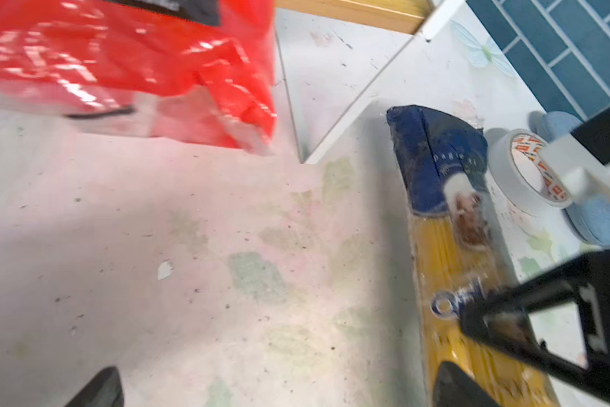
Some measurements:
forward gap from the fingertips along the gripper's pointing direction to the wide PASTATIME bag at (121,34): 0.036 meters.
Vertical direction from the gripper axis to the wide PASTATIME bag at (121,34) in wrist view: Up.
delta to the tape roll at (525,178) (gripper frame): Right 0.275 meters, then down 0.120 meters, then forward 0.298 meters.
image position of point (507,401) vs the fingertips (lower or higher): Lower.
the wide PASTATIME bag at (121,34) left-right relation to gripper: Left.
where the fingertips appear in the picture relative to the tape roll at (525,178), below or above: Below.
